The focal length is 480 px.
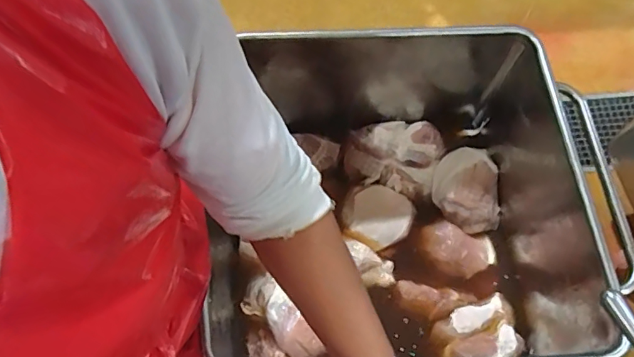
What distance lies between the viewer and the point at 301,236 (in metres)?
0.439

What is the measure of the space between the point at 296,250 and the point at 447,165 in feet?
2.728

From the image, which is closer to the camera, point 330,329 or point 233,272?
point 330,329

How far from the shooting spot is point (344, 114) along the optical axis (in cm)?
131.2

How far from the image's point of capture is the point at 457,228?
46.38 inches

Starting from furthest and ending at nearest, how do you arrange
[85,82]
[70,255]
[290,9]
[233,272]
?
[290,9] → [233,272] → [70,255] → [85,82]

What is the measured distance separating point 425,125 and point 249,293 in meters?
0.597

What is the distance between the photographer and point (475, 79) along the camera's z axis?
1.292 meters

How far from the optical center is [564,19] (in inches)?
68.51

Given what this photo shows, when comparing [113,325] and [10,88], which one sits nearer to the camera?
[10,88]

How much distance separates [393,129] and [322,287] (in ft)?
2.734

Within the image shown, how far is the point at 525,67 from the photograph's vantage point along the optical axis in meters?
1.007

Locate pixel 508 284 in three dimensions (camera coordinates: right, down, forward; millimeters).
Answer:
(442, 245, 1119)

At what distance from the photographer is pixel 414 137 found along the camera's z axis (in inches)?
47.56

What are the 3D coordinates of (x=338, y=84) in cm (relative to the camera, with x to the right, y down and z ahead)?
(5.6, -24.3, 125.6)

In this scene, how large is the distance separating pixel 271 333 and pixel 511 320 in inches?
21.21

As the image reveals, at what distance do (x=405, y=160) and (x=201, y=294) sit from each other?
727 millimetres

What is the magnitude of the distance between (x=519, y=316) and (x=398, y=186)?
0.403 m

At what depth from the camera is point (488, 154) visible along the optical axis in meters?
1.229

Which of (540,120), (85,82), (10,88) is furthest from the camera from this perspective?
(540,120)

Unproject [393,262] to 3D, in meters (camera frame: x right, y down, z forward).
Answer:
(0.179, 0.196, 1.135)

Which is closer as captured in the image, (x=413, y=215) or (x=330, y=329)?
(x=330, y=329)

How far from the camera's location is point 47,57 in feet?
0.704
